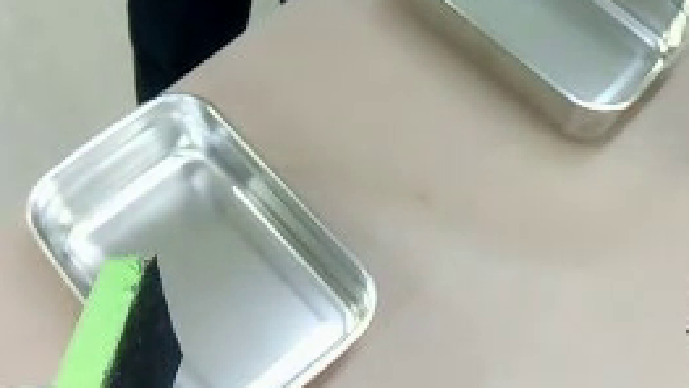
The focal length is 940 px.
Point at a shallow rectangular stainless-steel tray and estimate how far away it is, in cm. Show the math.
Position in the image: (273, 300)
Edges: (103, 135), (303, 385)
Size in pixels = √((303 − 103)² + (385 − 135)²) = 320 px
True size ≈ 19.2 cm
Depth = focal length × true size / size in pixels = 940 × 19.2 / 320 = 56.4 cm
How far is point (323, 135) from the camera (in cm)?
62.4
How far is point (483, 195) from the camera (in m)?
0.60
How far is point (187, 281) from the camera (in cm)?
55.6
